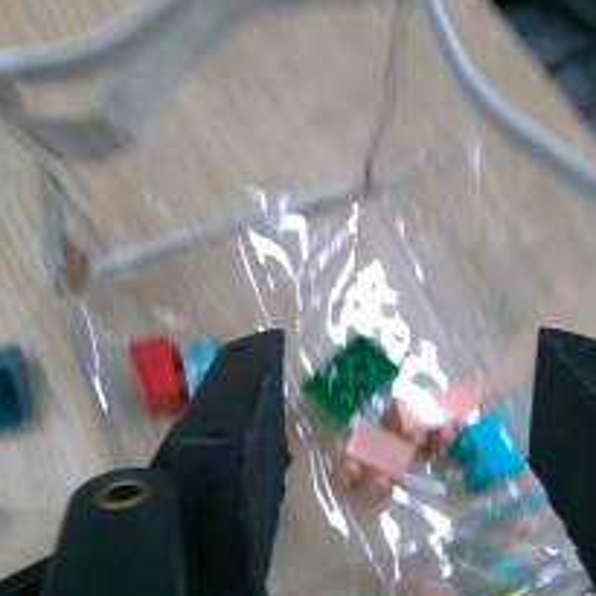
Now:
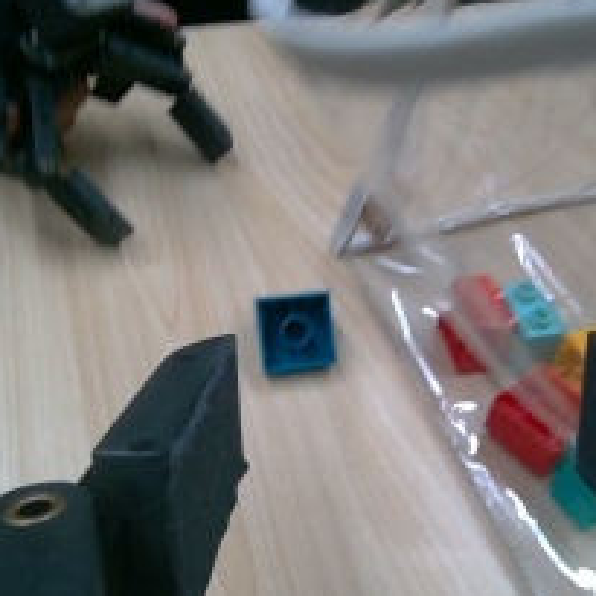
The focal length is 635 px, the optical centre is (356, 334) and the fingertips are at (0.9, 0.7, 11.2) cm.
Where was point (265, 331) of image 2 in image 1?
out of view
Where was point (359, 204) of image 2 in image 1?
[55, 244]
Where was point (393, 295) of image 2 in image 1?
[93, 342]
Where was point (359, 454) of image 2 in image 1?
[48, 505]
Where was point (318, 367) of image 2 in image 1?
[13, 424]
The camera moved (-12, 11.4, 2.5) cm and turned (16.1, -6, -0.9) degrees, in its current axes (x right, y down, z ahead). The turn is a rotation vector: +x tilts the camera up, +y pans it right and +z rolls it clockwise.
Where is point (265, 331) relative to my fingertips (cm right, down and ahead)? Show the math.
Same point in image 1: out of view, so can't triangulate
Depth ≈ 26.9 cm
Right of the camera = (x - centre x) · depth / focal length = (265 - 356) · 26.9 / 635 = -3.9 cm
Down from the camera = (y - centre y) · depth / focal length = (331 - 334) · 26.9 / 635 = -0.1 cm
From the fingertips = (right, down, depth) - fingertips = (-3.9, -0.1, 26.9) - (0.9, 0.7, 11.2) = (-4.8, -0.8, 15.7) cm
Between the fingers? no
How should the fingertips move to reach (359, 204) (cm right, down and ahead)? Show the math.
Same point in image 1: (55, 244)
Lens distortion: small
With the camera's turn undone = (55, 244) rotated by (-16.1, 6, 0.9) degrees = (133, 420)
Disparity in x = 133 - 359 = -226 px
Pixels from centre = 133 - 356 = -223 px
Depth = (focal length · move right - pixels from centre · move ahead) / disparity = (635 · (-12) - (-223) · 2.5) / (-226) = (-7620 - (-557.5)) / (-226) = -7062.5 / (-226) = 31.2 cm
Right of the camera = (x - centre x) · depth / focal length = (359 - 356) · 31.2 / 635 = 0.1 cm
Down from the camera = (y - centre y) · depth / focal length = (204 - 334) · 31.2 / 635 = -6.4 cm
From the fingertips = (right, down, depth) - fingertips = (0.1, -6.4, 31.2) - (0.9, 0.7, 11.2) = (-0.8, -7.1, 20.0) cm
Between the fingers? no
